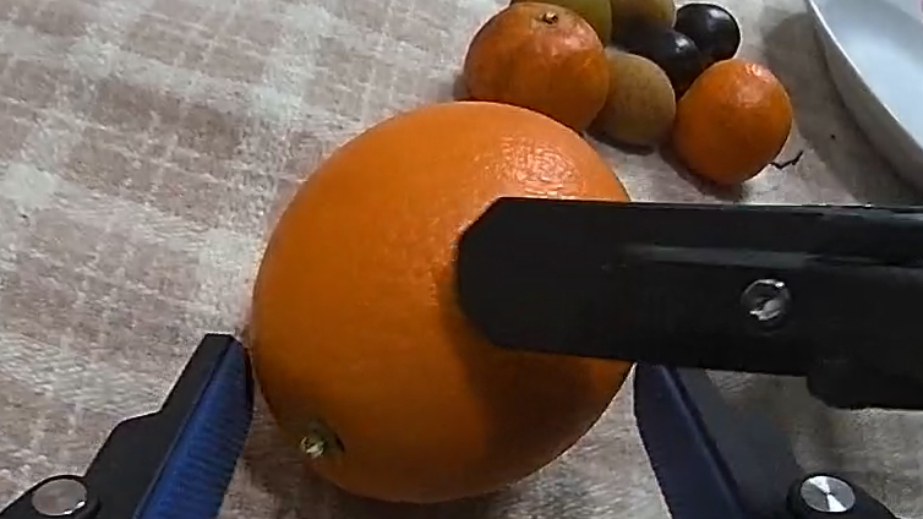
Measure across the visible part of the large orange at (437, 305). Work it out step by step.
Real size ≈ 6.1 cm
Opposite edges: (437, 105), (437, 501)
Size in the image = 501 - 105 = 396 px
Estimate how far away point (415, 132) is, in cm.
11.6
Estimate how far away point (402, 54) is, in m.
0.21
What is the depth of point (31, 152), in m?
0.15
